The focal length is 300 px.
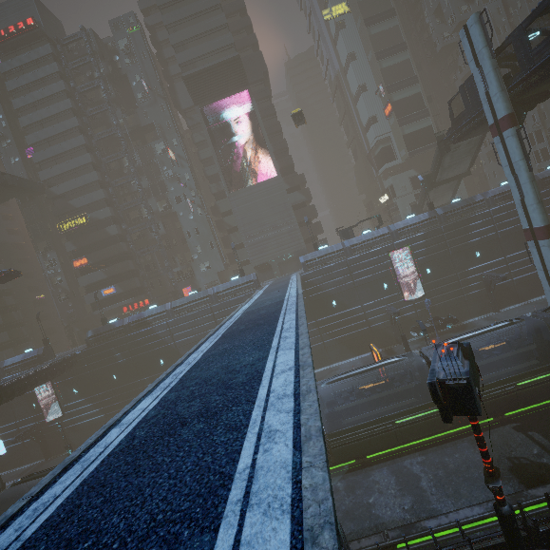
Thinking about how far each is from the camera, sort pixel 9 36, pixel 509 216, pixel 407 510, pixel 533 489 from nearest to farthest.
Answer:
1. pixel 533 489
2. pixel 407 510
3. pixel 509 216
4. pixel 9 36

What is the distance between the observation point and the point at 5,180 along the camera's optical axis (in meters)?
44.6

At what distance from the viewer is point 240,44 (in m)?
50.1

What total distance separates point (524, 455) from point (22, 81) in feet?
246

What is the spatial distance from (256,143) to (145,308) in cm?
4139

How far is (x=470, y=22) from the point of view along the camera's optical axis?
74.4 ft

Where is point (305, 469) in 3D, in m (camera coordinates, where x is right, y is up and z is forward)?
(0.33, -2.08, 3.28)

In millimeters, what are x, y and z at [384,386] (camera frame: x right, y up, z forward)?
(7974, -8071, 22089)

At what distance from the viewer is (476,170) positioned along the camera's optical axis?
62.0m

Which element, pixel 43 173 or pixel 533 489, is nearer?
pixel 533 489

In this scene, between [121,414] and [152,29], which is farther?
[152,29]

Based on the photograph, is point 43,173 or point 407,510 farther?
point 43,173

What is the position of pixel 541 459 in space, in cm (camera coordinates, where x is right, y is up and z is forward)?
(1509, -1040, 1699)

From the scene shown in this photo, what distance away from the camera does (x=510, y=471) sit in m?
17.0

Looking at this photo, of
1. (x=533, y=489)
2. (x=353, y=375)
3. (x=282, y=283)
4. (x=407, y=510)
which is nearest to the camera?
(x=533, y=489)

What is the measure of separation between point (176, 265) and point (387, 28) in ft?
179

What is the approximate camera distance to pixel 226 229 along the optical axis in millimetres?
52437

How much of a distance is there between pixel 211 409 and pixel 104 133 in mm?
57201

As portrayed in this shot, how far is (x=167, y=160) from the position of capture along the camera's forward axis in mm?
50710

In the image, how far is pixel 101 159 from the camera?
49.4m

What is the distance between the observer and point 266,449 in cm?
393

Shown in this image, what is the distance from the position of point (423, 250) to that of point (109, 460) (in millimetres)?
37980

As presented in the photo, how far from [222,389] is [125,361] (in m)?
39.0
